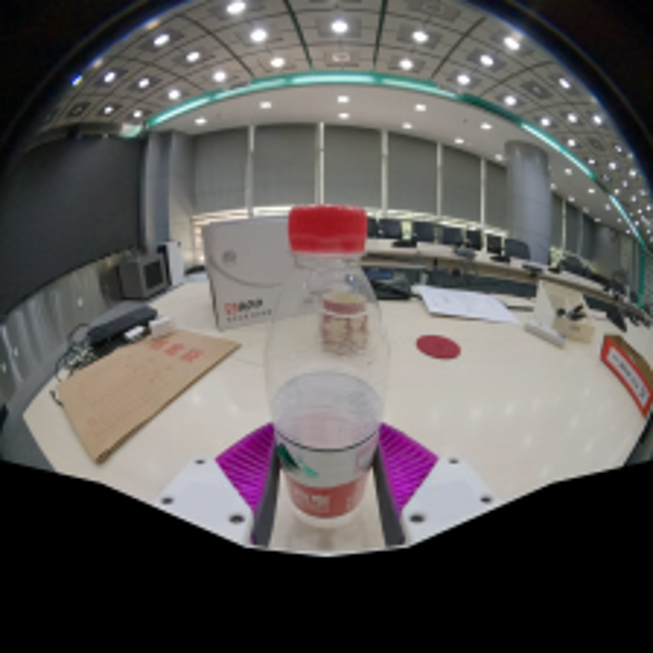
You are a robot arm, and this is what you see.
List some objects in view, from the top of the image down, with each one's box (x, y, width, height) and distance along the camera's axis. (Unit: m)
1. white box: [204, 219, 90, 110], 0.471 m
2. black office chair: [379, 219, 23, 20], 4.722 m
3. black office chair: [414, 222, 20, 20], 4.821 m
4. black office chair: [443, 227, 21, 18], 4.960 m
5. black office chair: [466, 230, 15, 21], 4.995 m
6. black office chair: [487, 233, 14, 24], 5.202 m
7. black office chair: [504, 239, 27, 20], 2.789 m
8. white paper sheet: [417, 286, 102, 38], 0.665 m
9. white box: [149, 318, 26, 20], 0.459 m
10. red round coaster: [417, 335, 44, 24], 0.457 m

